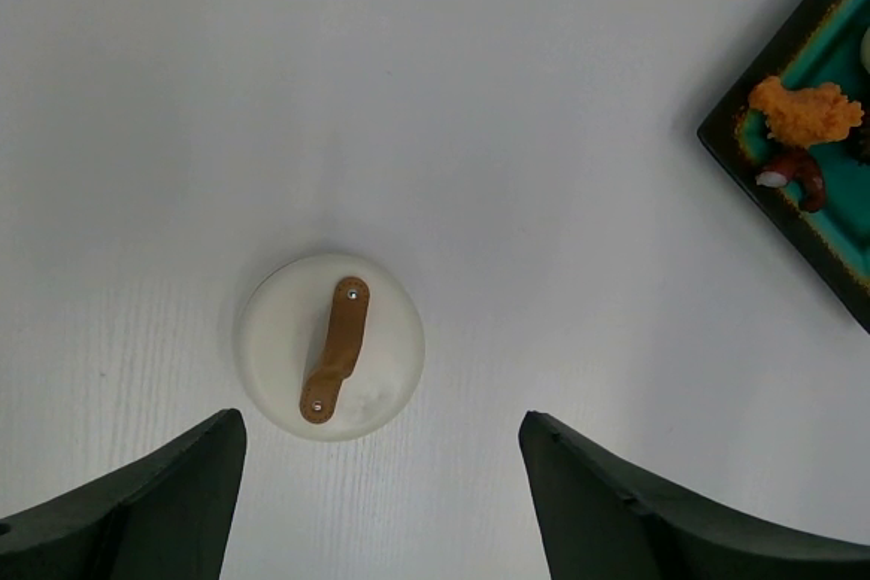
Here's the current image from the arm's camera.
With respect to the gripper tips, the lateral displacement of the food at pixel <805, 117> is 25 cm to the right.
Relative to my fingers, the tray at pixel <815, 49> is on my right.
